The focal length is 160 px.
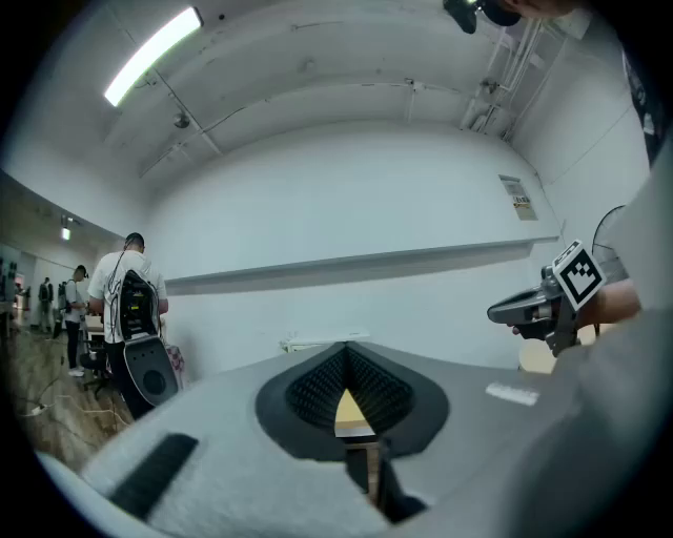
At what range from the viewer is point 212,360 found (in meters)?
1.115

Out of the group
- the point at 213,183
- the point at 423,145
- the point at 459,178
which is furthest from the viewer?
the point at 213,183

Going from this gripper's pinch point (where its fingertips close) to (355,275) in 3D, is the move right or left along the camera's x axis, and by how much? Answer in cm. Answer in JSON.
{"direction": "right", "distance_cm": 10.3}

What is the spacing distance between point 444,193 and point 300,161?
1300 millimetres

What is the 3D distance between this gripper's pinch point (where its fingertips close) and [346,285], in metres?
1.057

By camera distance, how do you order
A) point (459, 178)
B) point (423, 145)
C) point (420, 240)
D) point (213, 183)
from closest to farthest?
1. point (420, 240)
2. point (459, 178)
3. point (423, 145)
4. point (213, 183)

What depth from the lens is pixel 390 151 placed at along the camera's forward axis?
124.0 centimetres

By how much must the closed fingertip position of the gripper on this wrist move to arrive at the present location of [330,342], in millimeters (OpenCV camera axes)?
(-57, 309, 603)

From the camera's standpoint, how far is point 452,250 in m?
1.119

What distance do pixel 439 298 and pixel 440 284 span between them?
113 millimetres

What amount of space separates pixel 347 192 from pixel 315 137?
2.832 ft

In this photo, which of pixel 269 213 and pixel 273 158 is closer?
pixel 269 213

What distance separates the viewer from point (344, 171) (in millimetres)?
1221

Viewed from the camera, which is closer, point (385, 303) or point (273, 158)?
point (385, 303)

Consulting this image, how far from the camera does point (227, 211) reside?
4.132 ft

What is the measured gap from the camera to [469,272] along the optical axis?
1.088 metres

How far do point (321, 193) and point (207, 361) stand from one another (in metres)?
1.867

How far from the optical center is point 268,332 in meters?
1.134

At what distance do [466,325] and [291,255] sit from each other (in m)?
1.417

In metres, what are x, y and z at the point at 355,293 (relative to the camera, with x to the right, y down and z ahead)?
(0.109, 0.202, 1.143)

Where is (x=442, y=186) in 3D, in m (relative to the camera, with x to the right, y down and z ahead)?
(0.843, -0.666, 1.115)

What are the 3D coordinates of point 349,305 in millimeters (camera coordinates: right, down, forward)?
(62, 284, 1128)

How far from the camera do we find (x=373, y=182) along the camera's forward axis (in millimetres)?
1169

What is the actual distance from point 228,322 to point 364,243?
1.317m

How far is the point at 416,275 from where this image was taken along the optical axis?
44.47 inches

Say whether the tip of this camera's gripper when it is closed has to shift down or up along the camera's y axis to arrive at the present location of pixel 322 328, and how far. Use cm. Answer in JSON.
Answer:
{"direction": "down", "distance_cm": 40.1}

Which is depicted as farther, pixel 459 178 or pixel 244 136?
pixel 244 136
